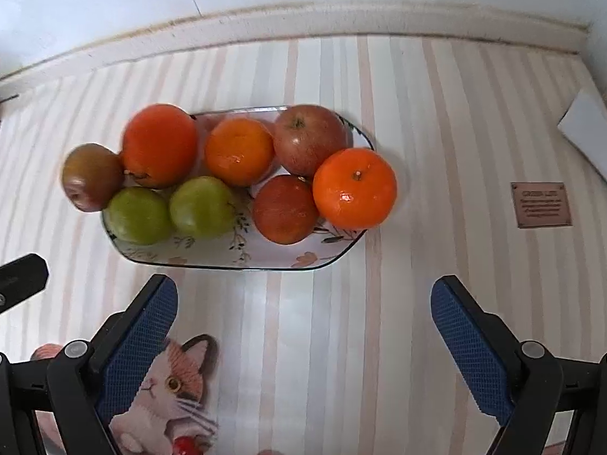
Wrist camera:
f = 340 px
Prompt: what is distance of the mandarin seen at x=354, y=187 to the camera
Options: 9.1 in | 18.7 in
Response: 9.1 in

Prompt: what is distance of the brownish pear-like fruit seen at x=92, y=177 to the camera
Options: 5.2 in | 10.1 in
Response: 10.1 in

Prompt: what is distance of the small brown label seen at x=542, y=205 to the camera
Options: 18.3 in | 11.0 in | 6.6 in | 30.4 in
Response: 11.0 in

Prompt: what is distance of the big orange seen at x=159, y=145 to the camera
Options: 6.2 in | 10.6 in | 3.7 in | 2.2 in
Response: 10.6 in

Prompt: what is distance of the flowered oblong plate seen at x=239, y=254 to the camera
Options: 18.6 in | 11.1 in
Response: 11.1 in

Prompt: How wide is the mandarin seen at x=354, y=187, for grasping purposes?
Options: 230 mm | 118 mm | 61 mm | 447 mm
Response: 61 mm

